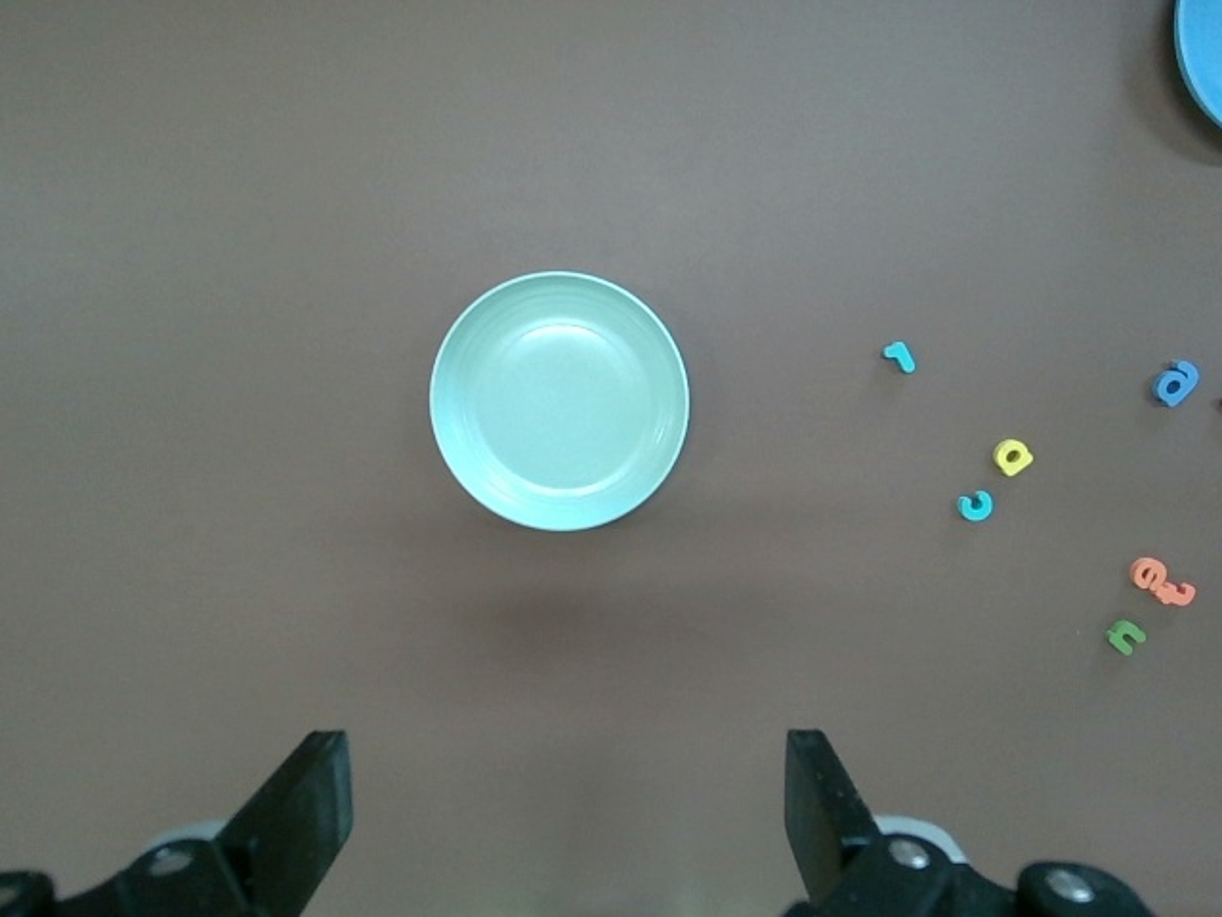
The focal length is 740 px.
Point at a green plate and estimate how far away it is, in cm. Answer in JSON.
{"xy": [560, 402], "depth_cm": 58.4}
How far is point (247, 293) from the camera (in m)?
0.579
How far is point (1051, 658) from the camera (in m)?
0.615
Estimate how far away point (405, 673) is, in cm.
63.1
